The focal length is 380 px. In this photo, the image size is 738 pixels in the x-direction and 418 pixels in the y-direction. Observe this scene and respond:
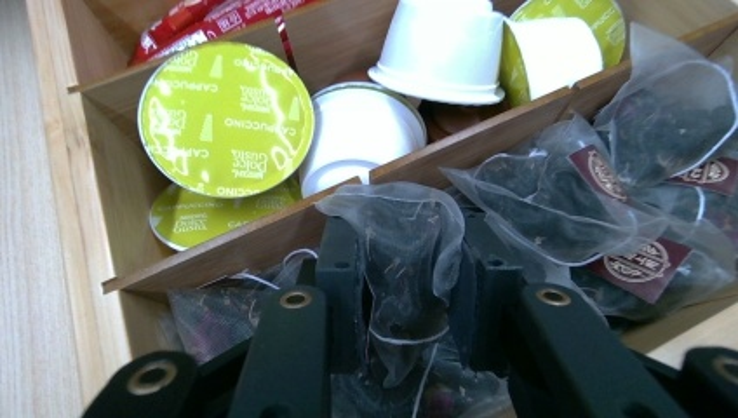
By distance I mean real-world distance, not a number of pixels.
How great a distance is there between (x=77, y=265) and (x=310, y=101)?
0.081 m

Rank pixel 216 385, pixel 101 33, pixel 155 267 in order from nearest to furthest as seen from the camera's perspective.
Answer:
pixel 216 385 < pixel 155 267 < pixel 101 33

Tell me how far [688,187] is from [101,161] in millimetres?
177

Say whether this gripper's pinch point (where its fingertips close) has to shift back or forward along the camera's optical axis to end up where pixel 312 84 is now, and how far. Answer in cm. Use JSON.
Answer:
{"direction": "forward", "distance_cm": 4.3}

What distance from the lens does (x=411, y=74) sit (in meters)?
0.130

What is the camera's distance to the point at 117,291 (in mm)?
91

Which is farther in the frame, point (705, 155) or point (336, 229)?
point (705, 155)

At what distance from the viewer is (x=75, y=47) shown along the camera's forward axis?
0.130m

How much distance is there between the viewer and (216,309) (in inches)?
3.31

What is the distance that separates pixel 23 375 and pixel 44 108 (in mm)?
115

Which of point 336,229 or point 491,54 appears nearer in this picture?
point 336,229

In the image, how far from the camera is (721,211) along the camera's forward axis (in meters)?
0.113

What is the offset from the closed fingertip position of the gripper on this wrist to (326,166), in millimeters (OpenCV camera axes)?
(-22, -20, 11)

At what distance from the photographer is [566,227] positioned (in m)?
0.102

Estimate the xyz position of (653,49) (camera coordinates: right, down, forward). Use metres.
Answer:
(0.086, -0.048, 0.114)

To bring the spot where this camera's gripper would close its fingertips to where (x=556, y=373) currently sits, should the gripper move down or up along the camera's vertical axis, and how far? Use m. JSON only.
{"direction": "down", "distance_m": 0.016}

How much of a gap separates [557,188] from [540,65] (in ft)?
0.160

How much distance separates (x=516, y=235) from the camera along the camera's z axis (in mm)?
87

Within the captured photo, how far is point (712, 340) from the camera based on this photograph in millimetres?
83

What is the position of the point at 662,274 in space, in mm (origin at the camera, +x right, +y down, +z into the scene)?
(79, 18, 101)

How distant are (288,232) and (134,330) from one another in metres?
0.043

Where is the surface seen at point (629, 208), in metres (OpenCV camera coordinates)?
(0.070, 0.000, 0.101)

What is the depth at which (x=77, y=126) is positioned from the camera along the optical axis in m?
0.113

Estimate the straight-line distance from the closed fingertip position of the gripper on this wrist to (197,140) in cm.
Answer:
6.7

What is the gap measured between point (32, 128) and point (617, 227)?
277mm

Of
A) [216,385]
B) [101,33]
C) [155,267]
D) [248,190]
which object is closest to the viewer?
[216,385]

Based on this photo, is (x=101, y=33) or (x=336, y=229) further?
(x=101, y=33)
